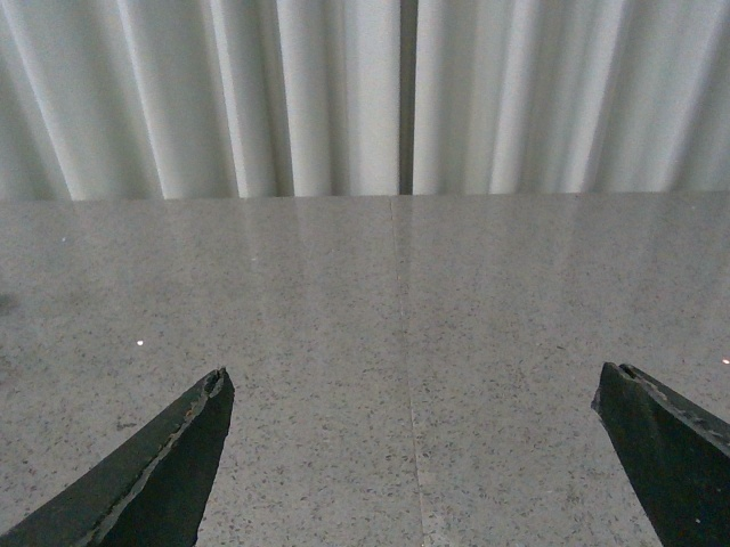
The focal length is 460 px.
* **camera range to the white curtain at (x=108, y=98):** 25 inches
